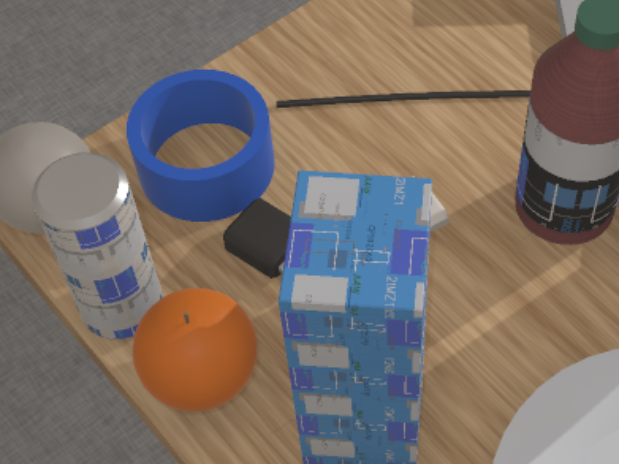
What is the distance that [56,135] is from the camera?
2.583 ft

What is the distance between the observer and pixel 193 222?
2.711ft

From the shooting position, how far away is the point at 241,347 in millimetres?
712

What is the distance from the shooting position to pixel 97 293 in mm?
728

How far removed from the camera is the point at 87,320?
76.5 centimetres

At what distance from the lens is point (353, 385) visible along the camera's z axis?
62.3cm

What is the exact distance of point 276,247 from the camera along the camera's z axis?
78.3cm

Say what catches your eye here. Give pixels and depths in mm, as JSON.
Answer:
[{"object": "plug", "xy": [260, 238], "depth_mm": 788}]

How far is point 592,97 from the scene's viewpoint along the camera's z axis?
0.683 meters
